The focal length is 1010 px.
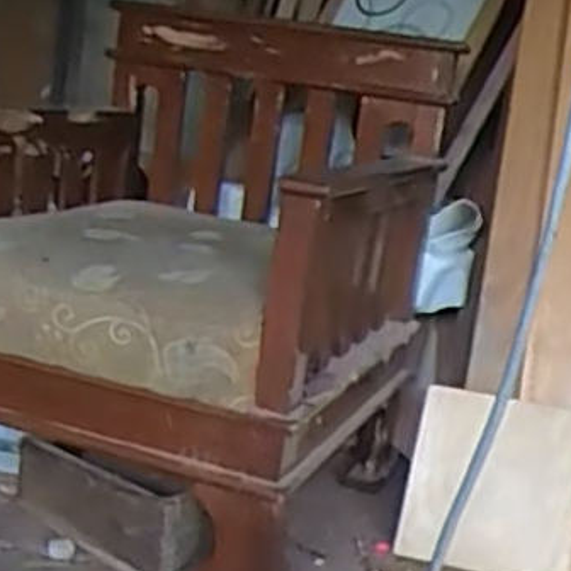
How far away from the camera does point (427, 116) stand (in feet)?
5.708

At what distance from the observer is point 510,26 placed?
1937 millimetres

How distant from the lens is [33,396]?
4.345ft

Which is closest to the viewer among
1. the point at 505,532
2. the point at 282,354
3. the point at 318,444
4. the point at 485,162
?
the point at 282,354

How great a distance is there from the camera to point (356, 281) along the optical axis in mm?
1735

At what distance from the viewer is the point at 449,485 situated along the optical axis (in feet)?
5.315

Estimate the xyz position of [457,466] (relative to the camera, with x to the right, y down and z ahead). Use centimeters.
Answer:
(27.9, 29.3, 162.0)

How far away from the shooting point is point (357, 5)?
2.102 m

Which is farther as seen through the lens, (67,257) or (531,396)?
(531,396)

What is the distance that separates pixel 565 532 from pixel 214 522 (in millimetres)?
564

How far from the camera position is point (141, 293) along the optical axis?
4.104 ft

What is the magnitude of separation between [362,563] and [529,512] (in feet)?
0.879

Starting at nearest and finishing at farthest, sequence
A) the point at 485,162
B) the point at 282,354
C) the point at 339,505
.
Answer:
the point at 282,354 → the point at 339,505 → the point at 485,162

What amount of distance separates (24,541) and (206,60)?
0.883 m

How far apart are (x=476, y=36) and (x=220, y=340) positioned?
97.3cm

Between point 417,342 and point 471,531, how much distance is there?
0.389 m

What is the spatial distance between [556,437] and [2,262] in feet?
2.820

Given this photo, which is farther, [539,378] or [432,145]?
[432,145]

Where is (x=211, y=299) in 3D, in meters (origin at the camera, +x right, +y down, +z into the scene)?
(-0.091, 0.018, 1.236)

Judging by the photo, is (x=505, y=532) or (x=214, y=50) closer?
(x=505, y=532)

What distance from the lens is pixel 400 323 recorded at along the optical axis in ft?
5.760

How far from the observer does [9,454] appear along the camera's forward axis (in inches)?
64.98

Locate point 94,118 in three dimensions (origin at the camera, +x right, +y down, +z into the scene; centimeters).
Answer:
(-33.1, -29.0, 175.5)
